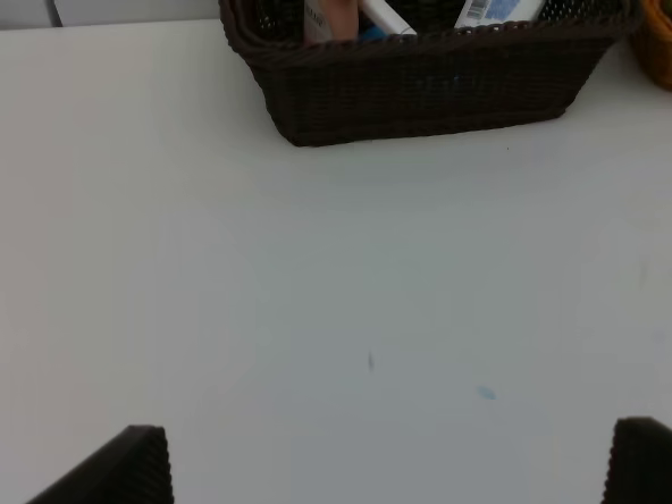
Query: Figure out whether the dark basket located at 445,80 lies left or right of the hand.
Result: right
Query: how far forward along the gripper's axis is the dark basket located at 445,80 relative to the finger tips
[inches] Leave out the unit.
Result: 15.0
